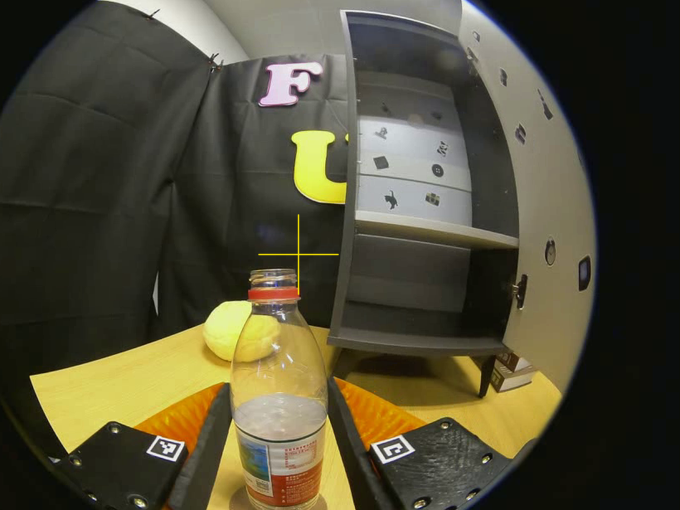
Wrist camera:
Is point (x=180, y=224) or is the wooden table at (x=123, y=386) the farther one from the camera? Point (x=180, y=224).
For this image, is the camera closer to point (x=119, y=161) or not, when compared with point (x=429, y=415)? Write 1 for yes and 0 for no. 0
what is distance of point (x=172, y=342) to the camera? Around 49.8 centimetres.
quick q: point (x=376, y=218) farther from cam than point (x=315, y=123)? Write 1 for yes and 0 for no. 0
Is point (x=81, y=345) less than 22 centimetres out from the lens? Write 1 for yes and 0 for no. 0
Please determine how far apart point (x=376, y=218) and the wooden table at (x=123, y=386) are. Around 52.5 centimetres.
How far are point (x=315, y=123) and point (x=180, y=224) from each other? Around 69.0 centimetres.
